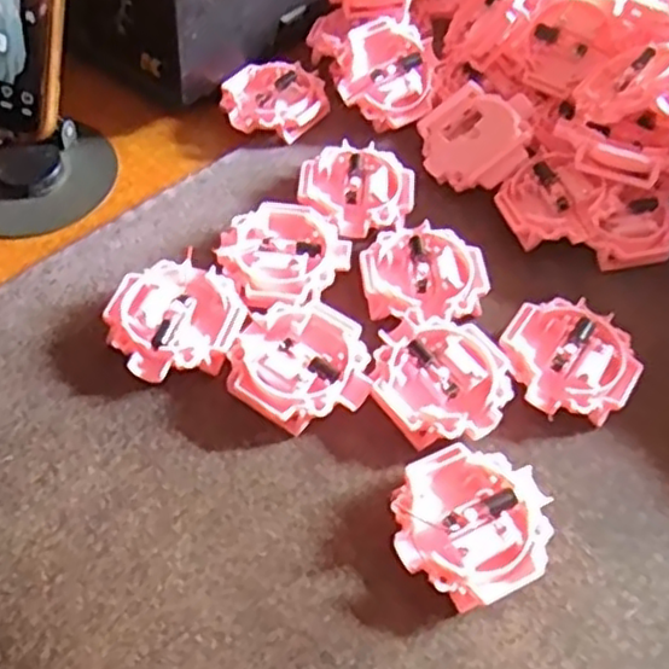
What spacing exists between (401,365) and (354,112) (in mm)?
162

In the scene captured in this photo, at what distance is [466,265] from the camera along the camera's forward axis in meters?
0.330

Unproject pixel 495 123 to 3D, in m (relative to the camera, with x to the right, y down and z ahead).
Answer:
(0.078, -0.101, 0.370)

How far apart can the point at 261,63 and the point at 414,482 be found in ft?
0.822

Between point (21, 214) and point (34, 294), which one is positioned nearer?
point (34, 294)

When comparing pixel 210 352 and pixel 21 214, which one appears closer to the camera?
pixel 210 352

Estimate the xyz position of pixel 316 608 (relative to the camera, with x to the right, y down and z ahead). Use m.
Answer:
(-0.006, 0.091, 0.259)

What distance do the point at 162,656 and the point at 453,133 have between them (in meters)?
0.267

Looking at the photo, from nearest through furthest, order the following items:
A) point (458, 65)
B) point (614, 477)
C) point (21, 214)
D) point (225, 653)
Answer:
point (225, 653)
point (614, 477)
point (21, 214)
point (458, 65)

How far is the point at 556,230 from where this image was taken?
0.342 metres

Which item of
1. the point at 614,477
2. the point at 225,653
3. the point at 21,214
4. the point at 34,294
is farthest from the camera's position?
the point at 21,214

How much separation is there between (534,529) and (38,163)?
0.910ft

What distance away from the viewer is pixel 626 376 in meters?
0.303

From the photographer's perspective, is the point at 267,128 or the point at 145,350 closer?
the point at 145,350

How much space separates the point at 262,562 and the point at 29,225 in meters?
0.196

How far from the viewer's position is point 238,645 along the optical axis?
251 mm

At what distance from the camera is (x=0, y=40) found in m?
0.294

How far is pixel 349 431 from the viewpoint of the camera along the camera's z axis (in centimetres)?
29.5

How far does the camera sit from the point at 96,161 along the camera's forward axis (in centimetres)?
38.1

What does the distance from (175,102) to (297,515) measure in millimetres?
225

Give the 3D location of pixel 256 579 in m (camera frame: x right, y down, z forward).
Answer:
(-0.026, 0.083, 0.263)

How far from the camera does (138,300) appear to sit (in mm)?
309

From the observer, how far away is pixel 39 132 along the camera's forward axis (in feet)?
1.001
